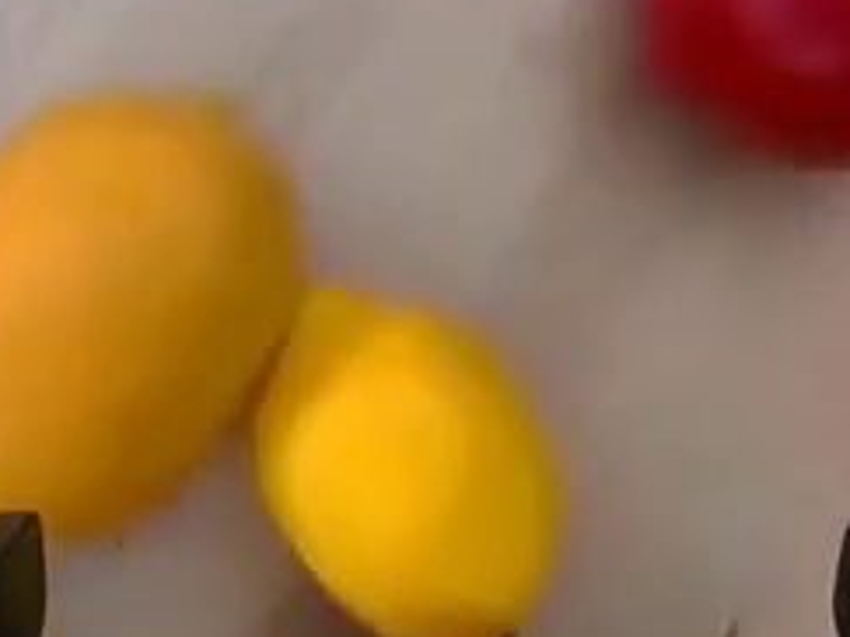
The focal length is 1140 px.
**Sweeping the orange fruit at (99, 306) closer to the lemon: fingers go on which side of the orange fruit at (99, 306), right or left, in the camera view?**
left

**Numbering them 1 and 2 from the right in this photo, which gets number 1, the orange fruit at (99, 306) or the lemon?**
the lemon

